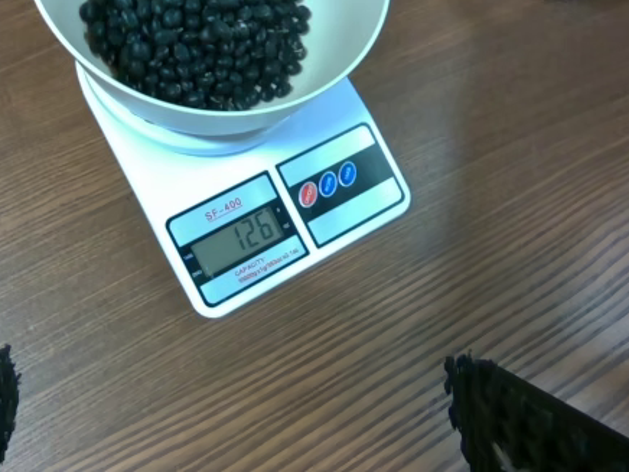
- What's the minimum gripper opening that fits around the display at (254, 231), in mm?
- 20 mm
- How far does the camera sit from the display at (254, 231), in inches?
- 11 in
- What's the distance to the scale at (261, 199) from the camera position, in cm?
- 27 cm
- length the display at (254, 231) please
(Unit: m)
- 0.05 m
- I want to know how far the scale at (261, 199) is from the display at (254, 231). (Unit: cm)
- 2 cm
